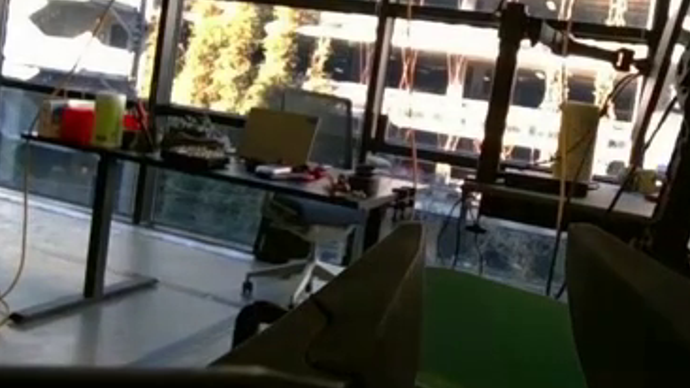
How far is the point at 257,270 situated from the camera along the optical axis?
11.831ft

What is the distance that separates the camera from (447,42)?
3220 mm

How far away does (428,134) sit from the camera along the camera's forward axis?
3.316 metres

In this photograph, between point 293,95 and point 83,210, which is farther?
point 83,210

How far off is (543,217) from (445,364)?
2.122ft

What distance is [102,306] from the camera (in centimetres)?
298.4

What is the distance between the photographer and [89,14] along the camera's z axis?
395.3cm

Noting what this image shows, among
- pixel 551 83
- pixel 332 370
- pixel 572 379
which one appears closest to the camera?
pixel 332 370

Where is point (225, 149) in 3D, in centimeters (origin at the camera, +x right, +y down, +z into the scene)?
(-48.7, -18.9, 263.8)

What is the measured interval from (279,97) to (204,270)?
105.3cm

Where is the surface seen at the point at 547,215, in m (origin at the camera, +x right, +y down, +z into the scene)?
(0.408, 0.045, 1.192)

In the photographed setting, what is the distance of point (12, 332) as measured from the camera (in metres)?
2.641

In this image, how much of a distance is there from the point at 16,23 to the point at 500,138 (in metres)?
3.870

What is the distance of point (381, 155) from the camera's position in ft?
11.259

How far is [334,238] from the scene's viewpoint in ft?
10.969

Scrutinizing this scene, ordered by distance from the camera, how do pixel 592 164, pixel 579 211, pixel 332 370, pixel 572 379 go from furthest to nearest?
1. pixel 592 164
2. pixel 579 211
3. pixel 572 379
4. pixel 332 370

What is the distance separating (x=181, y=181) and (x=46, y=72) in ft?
3.797

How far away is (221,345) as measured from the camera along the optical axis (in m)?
2.724

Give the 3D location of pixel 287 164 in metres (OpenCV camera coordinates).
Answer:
(-0.226, -0.124, 2.565)

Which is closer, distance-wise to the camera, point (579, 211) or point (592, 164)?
point (579, 211)

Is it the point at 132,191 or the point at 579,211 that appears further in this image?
the point at 132,191

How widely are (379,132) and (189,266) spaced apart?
1294 mm

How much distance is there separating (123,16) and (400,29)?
1.749m
